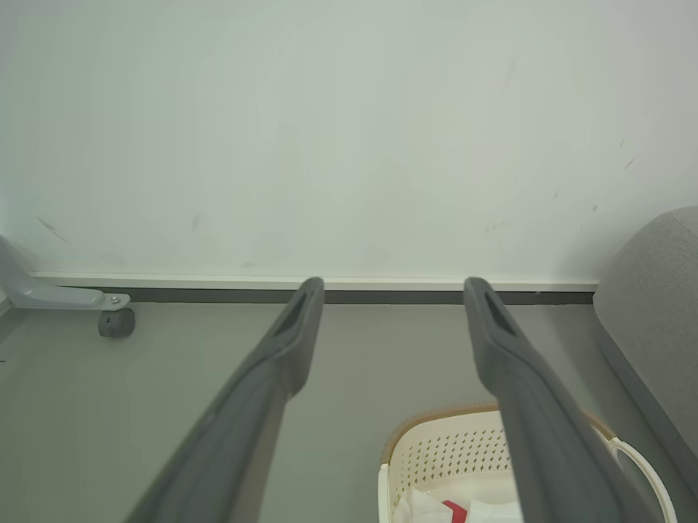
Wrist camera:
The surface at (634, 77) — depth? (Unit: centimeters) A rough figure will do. 51
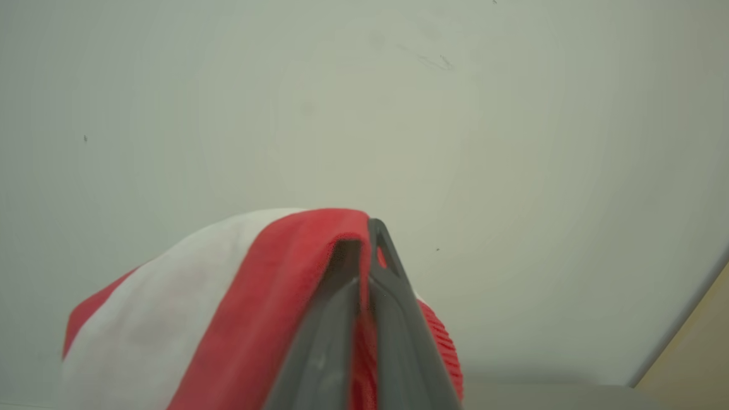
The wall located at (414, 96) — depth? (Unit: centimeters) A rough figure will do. 41
